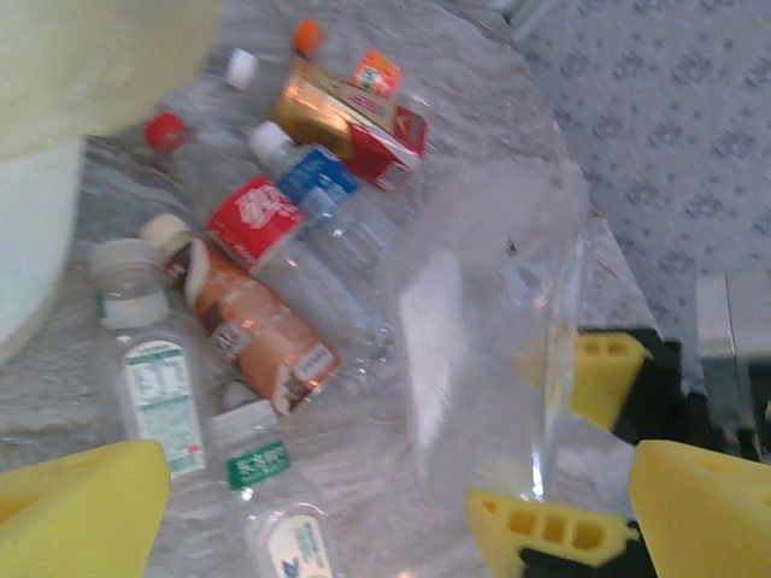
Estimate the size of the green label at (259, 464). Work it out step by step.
True size: about 3.7 cm
Edges: (228, 476), (287, 454)
Apparent size = sqrt((287 - 228)^2 + (476 - 454)^2) = 63 px
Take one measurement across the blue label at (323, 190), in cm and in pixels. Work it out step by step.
True size: about 4.7 cm
Edges: (298, 162), (339, 207)
Apparent size = sqrt((339 - 298)^2 + (207 - 162)^2) = 61 px
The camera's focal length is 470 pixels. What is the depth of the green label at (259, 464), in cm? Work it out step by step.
Depth = focal length * true size / apparent size = 470 * 3.7 / 63 = 27.6 cm
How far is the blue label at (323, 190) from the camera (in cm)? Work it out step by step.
Depth = focal length * true size / apparent size = 470 * 4.7 / 61 = 36.2 cm
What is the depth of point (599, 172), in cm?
75.5
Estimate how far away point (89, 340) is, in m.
0.307
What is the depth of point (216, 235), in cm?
33.9
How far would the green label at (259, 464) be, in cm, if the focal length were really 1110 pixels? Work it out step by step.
Depth = focal length * true size / apparent size = 1110 * 3.7 / 63 = 65.2 cm
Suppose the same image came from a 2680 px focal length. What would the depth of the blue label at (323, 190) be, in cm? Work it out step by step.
Depth = focal length * true size / apparent size = 2680 * 4.7 / 61 = 206.5 cm
